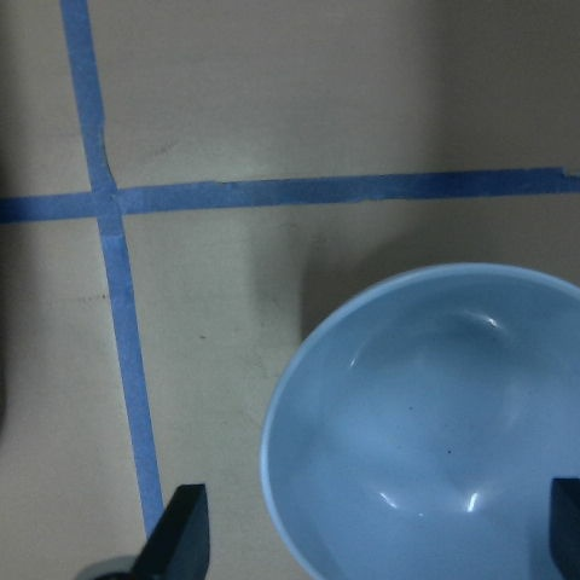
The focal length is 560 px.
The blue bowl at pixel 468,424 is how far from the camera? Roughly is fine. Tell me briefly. The depth is 9 inches.
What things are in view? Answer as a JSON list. ["bowl", "blue tape", "tabletop", "gripper fingers"]
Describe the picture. A light blue bowl sits on a greyish surface marked with crossing strips of blue tape, with dark gripper fingers at the bottom and right edges.
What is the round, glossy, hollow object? It is a light blue bowl.
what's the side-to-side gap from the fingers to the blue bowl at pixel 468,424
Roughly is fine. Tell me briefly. Looks like 2 inches right.
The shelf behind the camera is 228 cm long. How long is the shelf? The shelf is 228 cm long.
